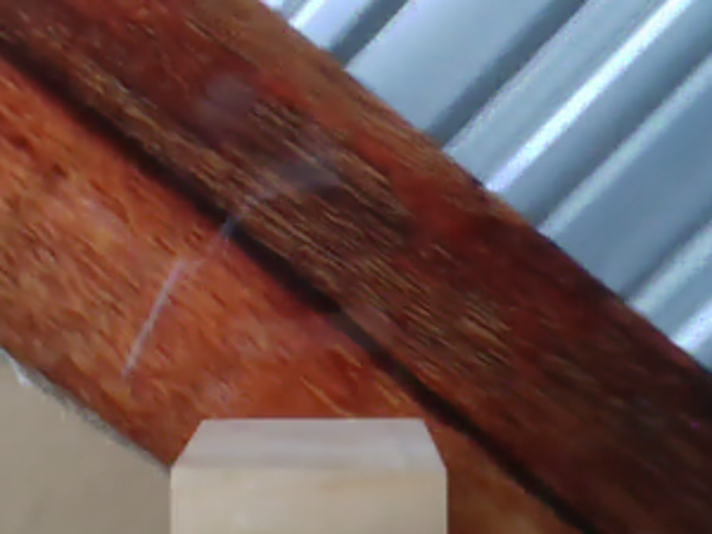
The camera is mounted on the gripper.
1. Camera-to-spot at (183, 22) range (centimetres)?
31.3 centimeters
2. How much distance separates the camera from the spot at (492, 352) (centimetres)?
33.2 centimeters
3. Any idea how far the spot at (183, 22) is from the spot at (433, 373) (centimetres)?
13.0 centimeters
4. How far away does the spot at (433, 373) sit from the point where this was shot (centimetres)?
33.2 centimeters
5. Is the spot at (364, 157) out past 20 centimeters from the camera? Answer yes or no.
yes
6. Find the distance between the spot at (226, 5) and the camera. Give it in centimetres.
31.3 centimeters
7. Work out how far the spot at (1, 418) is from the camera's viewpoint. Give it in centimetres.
32.3 centimeters
